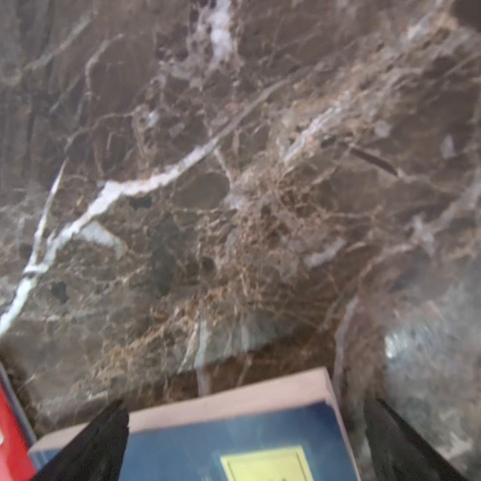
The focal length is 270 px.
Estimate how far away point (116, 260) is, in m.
0.105
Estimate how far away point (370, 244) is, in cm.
9.1
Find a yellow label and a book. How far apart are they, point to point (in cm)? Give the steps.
Yellow label: at (272, 465), depth ≈ 9.2 cm
Book: at (264, 431), depth ≈ 9.0 cm
Offset in the image plane ≈ 1.2 cm
Depth offset = 9.2 − 9.0 = 0.2 cm
Total distance = √(offset in the image plane² + depth offset²) = √(1.2² + 0.2²) = 1.2 cm
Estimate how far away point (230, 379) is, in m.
0.105
